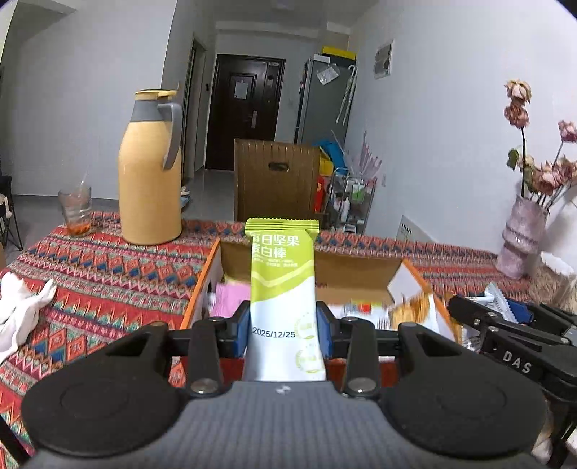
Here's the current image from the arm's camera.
Q: Is the spot at pixel (192, 22) at a shallower depth than the spot at pixel (273, 386)?
A: no
Q: What distance is the spot at pixel (104, 245) from the camera at?
A: 470 mm
Q: how much further back is the spot at pixel (307, 131) compared to the spot at pixel (115, 412)
A: 2757 mm
Q: Along the viewing direction, how far away is the spot at pixel (78, 311)?
A: 294 mm
